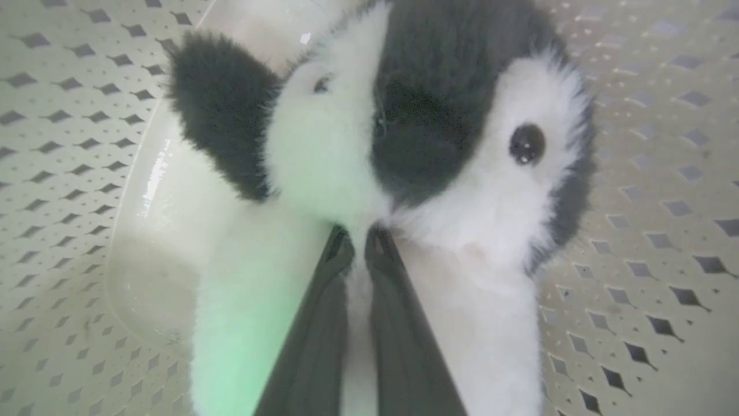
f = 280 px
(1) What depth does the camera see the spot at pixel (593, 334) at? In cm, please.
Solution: I'd say 10.7 centimetres.
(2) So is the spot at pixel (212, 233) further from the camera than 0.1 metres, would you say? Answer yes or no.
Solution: Yes
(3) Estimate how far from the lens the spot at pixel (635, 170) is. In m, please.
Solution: 0.105 metres, roughly.
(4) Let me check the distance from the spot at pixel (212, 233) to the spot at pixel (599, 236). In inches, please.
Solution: roughly 8.2 inches
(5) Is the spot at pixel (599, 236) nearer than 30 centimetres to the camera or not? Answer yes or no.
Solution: Yes
